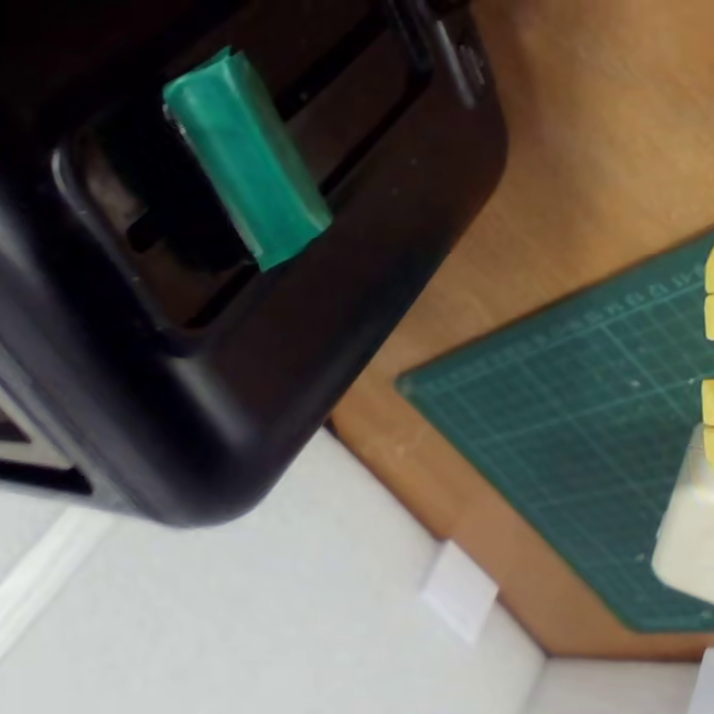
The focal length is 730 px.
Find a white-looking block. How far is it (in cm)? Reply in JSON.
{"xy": [461, 591], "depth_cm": 68.6}
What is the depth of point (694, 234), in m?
0.37
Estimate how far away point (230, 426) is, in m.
0.24
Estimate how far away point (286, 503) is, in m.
0.64
